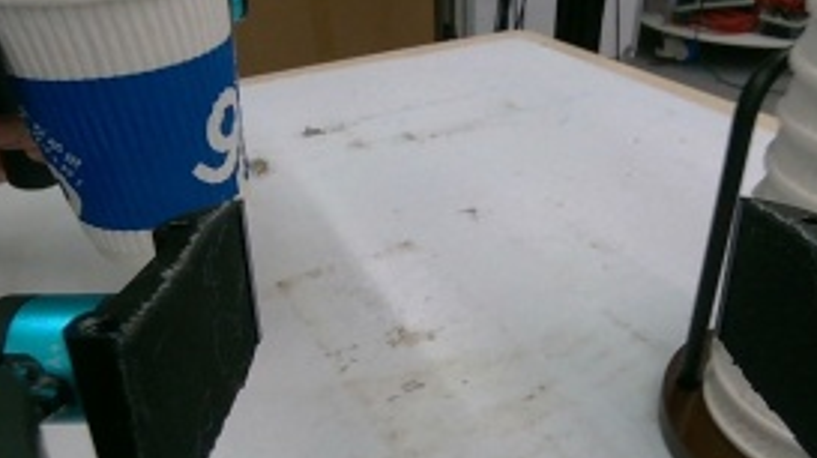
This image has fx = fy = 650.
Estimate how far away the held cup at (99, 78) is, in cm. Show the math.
Actual span ≈ 6.7 cm
Opposite edges: (28, 120), (229, 2)
Apparent span = √((229 − 28)² + (120 − 2)²) = 233 px
Depth = focal length × actual span ÷ apparent span = 650 × 6.7 ÷ 233 = 18.7 cm
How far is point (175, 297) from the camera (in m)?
0.081
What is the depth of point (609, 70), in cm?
59.4
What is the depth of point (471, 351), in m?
0.275
